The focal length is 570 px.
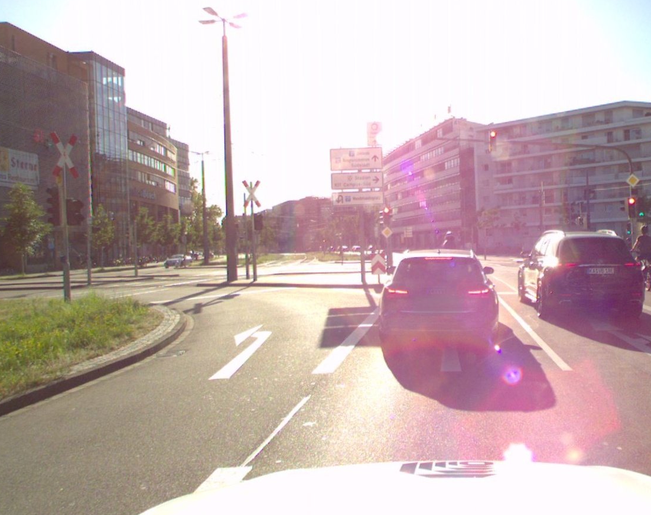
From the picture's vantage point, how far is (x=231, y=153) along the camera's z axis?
2838 centimetres

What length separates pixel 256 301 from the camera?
17428mm

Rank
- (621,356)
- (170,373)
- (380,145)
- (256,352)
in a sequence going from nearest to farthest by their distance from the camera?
(621,356) → (170,373) → (256,352) → (380,145)

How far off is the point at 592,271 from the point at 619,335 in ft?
6.00

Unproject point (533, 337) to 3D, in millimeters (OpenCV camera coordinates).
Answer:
(3349, 1264, 8683)

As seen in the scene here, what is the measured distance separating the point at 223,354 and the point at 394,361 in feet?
9.54

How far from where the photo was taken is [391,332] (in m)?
8.54

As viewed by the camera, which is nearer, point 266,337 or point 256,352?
point 256,352

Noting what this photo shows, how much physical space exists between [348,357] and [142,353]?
3.50m

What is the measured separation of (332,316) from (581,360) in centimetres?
631

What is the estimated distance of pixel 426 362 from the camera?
7517 mm

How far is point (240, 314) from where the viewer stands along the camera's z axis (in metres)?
14.5

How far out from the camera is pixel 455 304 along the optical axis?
26.3 feet

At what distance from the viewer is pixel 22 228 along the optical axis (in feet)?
182

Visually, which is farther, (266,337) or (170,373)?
(266,337)

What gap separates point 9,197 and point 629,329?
70444 millimetres

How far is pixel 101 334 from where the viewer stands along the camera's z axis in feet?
35.5

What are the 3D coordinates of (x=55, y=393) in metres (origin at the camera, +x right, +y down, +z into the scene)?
(-2.99, 1.54, 7.43)

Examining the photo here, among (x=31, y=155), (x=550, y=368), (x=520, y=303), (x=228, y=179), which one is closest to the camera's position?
(x=550, y=368)

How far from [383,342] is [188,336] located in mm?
4316

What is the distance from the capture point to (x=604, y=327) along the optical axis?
939 cm

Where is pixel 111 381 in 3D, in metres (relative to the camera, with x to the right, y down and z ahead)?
(-2.56, 1.53, 7.95)
